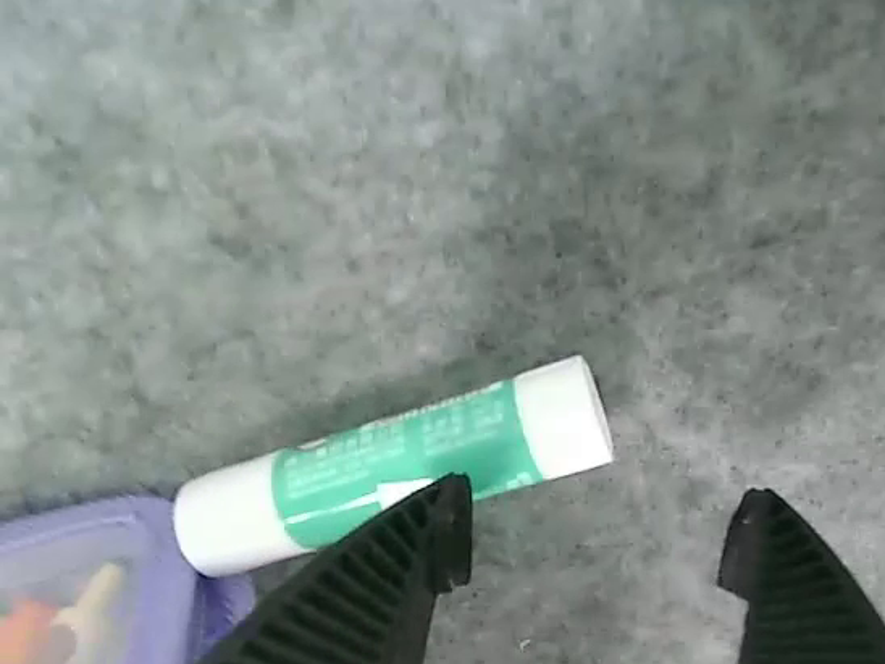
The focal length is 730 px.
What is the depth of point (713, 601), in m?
0.152
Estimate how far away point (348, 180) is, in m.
0.130
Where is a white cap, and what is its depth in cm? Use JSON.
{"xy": [557, 396], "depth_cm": 12.3}
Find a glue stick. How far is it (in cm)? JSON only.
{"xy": [533, 428], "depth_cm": 12.3}
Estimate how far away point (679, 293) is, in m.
0.132
